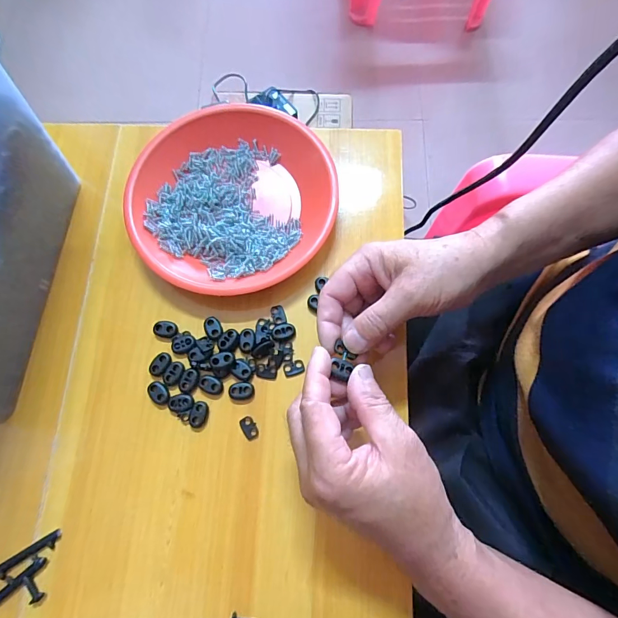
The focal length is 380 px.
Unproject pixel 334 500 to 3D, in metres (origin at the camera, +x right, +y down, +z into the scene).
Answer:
(0.014, 0.107, 0.214)

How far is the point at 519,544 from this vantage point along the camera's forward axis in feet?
1.061

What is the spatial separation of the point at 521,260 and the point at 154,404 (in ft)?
1.048

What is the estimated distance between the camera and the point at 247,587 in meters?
0.290

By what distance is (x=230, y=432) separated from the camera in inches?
12.66

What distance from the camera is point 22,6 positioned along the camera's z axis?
44.71 inches

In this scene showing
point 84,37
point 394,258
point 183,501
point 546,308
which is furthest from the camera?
point 84,37

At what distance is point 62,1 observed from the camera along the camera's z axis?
1178 millimetres

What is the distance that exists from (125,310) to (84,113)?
1.135 metres

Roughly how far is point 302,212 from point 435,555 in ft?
0.949

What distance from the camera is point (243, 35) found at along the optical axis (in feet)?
3.764

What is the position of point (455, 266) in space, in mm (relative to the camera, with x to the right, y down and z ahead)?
(100, -29, 260)

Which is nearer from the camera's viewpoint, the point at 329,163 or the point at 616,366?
the point at 616,366

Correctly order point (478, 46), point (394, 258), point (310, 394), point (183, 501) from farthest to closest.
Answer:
point (478, 46) > point (183, 501) > point (394, 258) > point (310, 394)

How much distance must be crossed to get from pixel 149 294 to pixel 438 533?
11.66 inches

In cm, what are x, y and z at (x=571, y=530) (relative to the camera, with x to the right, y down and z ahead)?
(20.7, 17.5, 30.1)

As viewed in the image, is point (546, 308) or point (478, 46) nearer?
point (546, 308)

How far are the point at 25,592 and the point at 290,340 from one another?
0.922 feet

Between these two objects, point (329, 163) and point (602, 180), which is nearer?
point (602, 180)

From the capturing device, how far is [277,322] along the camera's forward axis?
0.343 meters

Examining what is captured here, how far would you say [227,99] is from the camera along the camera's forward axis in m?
0.735

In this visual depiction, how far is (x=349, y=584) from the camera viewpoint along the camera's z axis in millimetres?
292

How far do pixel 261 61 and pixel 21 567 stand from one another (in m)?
1.308
